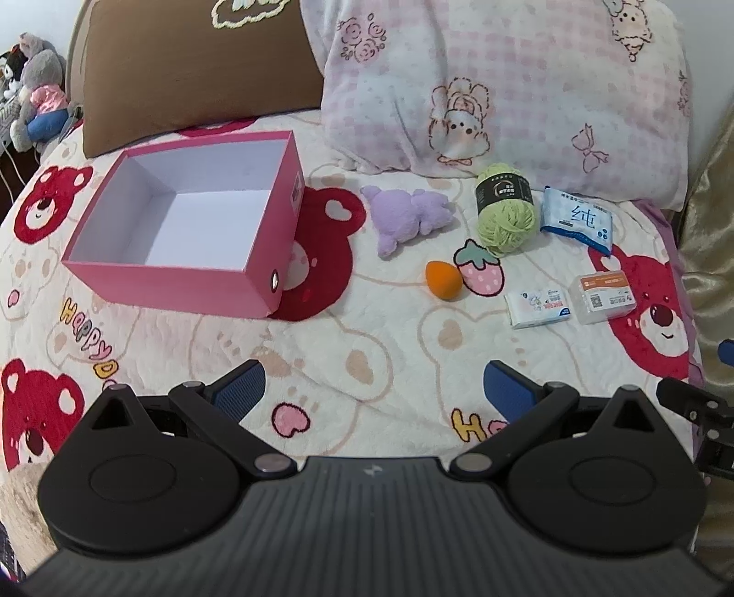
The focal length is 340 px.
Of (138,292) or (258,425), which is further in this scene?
(138,292)

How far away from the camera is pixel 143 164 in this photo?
0.42m

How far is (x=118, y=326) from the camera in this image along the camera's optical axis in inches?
14.48

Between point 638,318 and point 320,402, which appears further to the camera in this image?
point 638,318

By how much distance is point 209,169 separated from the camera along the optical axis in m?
0.44

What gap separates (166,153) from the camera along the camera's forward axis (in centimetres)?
40.4

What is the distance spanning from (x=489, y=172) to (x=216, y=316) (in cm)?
39.0

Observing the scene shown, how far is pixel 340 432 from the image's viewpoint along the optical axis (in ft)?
1.04

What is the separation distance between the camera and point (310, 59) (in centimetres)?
45.9

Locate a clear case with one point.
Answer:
(603, 296)

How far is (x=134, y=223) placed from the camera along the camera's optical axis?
445 mm

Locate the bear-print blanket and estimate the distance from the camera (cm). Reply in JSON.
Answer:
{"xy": [395, 349], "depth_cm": 36.7}

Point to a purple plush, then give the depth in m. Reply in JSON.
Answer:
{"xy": [408, 216], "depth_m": 0.418}

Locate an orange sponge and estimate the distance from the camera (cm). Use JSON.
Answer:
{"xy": [443, 280], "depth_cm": 38.2}

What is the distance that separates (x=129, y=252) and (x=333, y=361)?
36.1 centimetres

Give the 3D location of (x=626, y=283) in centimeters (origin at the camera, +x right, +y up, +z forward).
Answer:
(34.4, 0.0, 36.7)

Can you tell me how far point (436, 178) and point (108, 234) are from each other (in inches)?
19.45

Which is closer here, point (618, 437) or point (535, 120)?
point (618, 437)

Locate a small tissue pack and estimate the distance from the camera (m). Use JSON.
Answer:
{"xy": [539, 310], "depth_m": 0.370}

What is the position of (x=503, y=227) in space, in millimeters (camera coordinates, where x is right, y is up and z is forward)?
(159, 67, 386)

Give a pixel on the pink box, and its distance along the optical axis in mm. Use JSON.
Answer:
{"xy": [193, 276], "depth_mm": 300}

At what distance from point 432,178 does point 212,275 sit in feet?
1.11

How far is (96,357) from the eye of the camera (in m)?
0.34
